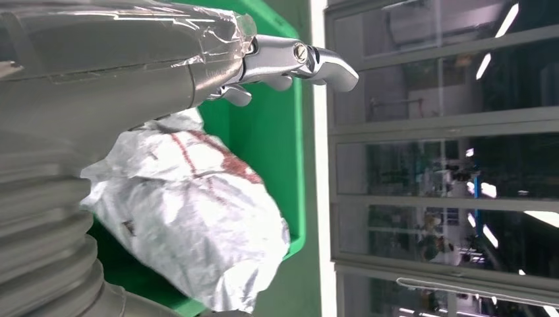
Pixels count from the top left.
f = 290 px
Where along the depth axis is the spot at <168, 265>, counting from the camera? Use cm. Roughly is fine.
around 20 centimeters

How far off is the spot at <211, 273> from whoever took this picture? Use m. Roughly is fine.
around 0.20 meters

